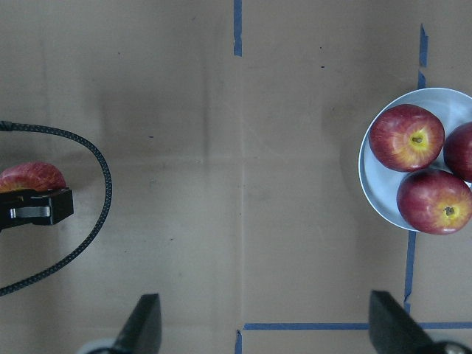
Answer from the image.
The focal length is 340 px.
### Which of the gripper's sides, left or right, faces away from the apple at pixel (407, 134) from the wrist camera's view?
Left

### Is the part of the plate at pixel (448, 103) lost if only the left half of the frame is kept?
Yes

